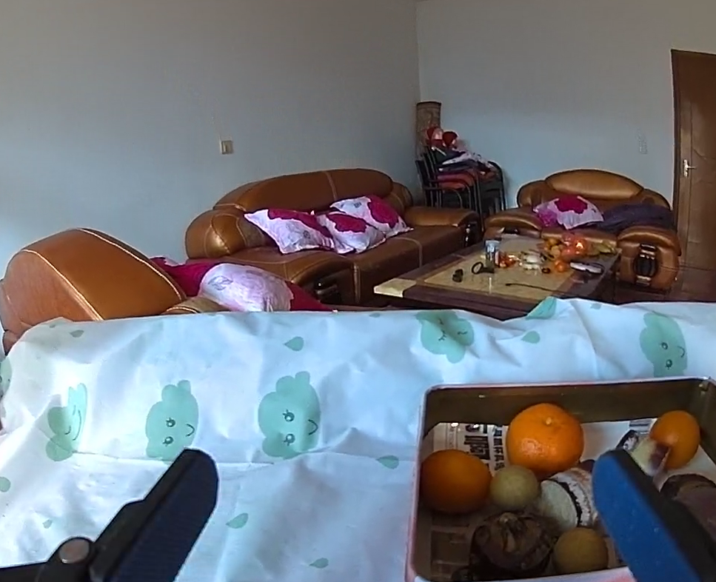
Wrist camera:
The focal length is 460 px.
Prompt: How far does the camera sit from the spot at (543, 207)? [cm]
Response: 344.0 cm

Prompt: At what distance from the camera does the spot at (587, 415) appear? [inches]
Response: 10.2 in

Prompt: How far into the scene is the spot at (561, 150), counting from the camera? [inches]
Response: 153.4 in

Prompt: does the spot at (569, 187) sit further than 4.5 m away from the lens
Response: no

